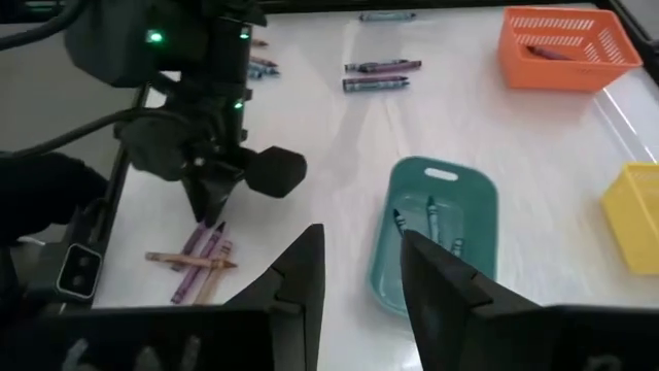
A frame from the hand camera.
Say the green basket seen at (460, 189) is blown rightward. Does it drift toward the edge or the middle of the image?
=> the edge
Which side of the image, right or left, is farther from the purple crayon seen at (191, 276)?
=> right
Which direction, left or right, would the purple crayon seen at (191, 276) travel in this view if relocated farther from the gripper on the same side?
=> left
